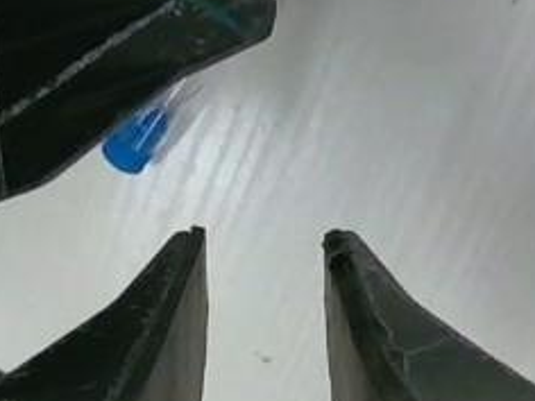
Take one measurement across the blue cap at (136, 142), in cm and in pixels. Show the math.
Physical span ≈ 2.1 cm
Endpoints: (113, 165), (168, 111)
Span in the image = sqrt((168 - 113)^2 + (165 - 111)^2) = 77 px
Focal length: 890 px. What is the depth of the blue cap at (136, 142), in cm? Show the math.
Depth = focal length * physical span / span in the image = 890 * 2.1 / 77 = 24.3 cm
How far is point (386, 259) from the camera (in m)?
0.226
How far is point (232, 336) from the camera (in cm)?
24.3
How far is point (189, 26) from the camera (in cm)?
19.1
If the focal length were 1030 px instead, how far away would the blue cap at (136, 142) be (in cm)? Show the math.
Depth = focal length * physical span / span in the image = 1030 * 2.1 / 77 = 28.1 cm
